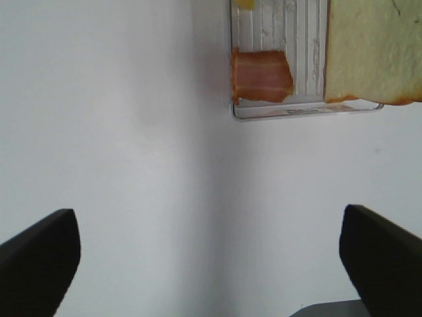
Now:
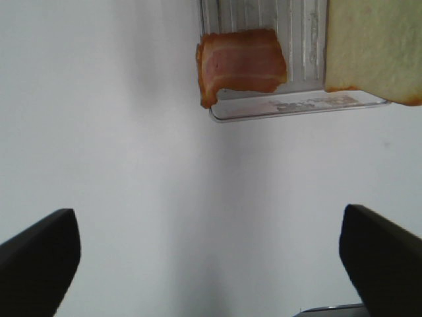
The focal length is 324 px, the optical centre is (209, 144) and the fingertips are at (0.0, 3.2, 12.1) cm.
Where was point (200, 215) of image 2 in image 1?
[213, 212]
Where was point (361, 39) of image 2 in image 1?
[355, 58]
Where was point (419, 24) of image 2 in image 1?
[401, 42]
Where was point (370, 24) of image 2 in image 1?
[363, 46]
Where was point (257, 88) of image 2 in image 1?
[268, 98]
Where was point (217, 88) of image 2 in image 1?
[236, 96]
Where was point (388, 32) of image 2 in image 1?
[378, 50]
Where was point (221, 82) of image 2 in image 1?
[240, 91]
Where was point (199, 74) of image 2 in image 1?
[232, 75]
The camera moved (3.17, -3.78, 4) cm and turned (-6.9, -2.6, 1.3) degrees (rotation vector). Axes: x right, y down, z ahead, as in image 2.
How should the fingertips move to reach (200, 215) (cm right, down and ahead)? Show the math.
In image 1: (213, 212)
Lens distortion: small
With the camera's turn undone = (213, 212) rotated by (6.9, 2.6, -1.3) degrees = (229, 172)
Shift in y = 172 - 215 = -43 px
Pixels from centre = 172 - 144 = 28 px
Depth = (focal length × move down - pixels from centre × move ahead) / shift = (324 × (-3.78) - 28 × 4) / (-43) = (-1224.72 - 112) / (-43) = -1336.72 / (-43) = 31.1 cm
Right of the camera = (x - centre x) × depth / focal length = (200 - 209) × 31.1 / 324 = -0.9 cm
Down from the camera = (y - centre y) × depth / focal length = (215 - 144) × 31.1 / 324 = 6.8 cm
From the fingertips = (right, down, depth) - fingertips = (-0.9, 6.8, 31.1) - (0.0, 3.2, 12.1) = (-0.9, 3.6, 19.0) cm
Is that point where the fingertips would close? no
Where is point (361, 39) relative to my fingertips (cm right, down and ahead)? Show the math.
In image 1: (355, 58)
Lens distortion: small
With the camera's turn undone = (355, 58) rotated by (6.9, 2.6, -1.3) degrees = (377, 8)
Shift in y = 8 - 39 = -31 px
Pixels from centre = 8 - 144 = -136 px
Depth = (focal length × move down - pixels from centre × move ahead) / shift = (324 × (-3.78) - (-136) × 4) / (-31) = (-1224.72 - (-544)) / (-31) = -680.72 / (-31) = 22.0 cm
Right of the camera ≈ 10.1 cm
Down from the camera ≈ -7.0 cm
From the fingertips = (right, down, depth) - fingertips = (10.1, -7.0, 22.0) - (0.0, 3.2, 12.1) = (10.1, -10.2, 9.9) cm
Is that point where the fingertips would close? no
